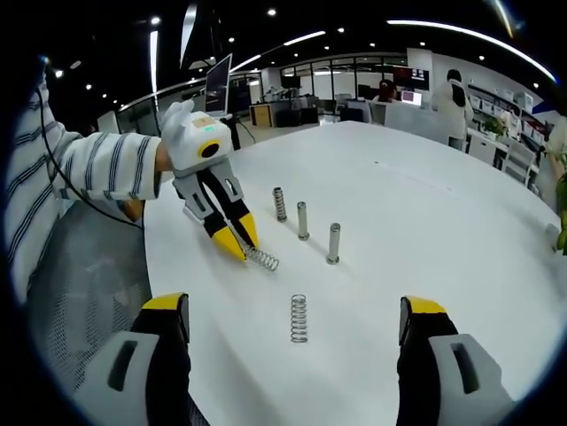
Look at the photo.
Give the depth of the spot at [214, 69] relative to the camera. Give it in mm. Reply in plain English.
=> The depth is 568 mm.
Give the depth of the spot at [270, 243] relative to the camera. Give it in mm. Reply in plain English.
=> The depth is 274 mm.
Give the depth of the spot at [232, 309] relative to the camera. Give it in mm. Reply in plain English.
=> The depth is 191 mm.
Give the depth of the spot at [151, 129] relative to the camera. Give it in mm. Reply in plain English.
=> The depth is 4218 mm.
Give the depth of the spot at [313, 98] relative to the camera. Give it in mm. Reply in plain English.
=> The depth is 4709 mm.
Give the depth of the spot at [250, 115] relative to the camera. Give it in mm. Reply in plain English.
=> The depth is 5045 mm.
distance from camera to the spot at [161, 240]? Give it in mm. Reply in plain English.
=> Maybe 302 mm.
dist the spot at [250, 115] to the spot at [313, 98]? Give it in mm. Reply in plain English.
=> I get 1960 mm.
